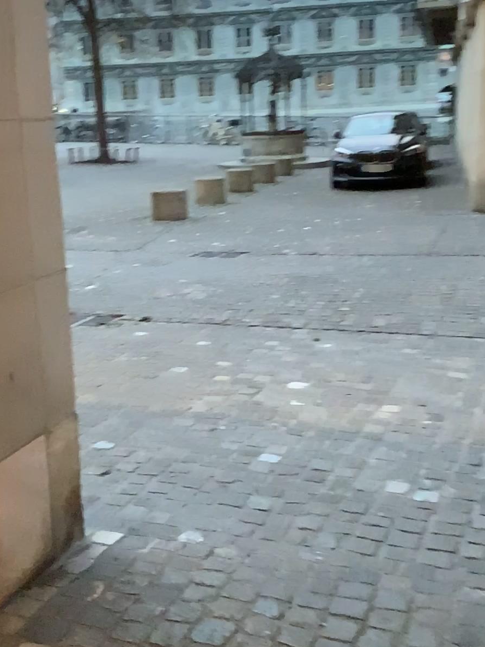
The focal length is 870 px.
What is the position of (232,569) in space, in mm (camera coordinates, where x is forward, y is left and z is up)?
(2562, 29, -713)

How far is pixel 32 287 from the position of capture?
95.6 inches

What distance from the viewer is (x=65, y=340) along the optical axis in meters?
2.65

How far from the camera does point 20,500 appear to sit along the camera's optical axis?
2433 mm

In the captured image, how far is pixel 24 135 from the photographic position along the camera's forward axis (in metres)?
2.30

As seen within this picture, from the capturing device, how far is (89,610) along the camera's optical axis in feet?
7.64

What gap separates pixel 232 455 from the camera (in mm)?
3492

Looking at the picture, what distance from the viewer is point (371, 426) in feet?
12.4

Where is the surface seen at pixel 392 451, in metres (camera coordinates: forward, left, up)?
(3.51, -0.59, -0.51)

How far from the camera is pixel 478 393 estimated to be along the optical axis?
422 centimetres

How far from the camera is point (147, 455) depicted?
11.6 feet
